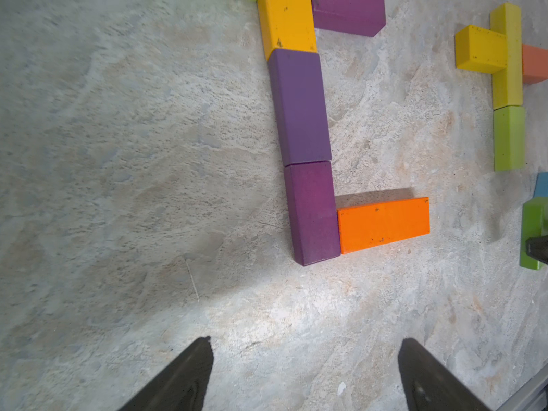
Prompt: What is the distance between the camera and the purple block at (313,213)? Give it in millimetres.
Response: 140 millimetres

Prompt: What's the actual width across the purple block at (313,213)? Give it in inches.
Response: 1 inch

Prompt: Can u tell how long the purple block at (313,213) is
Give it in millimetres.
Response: 57 millimetres

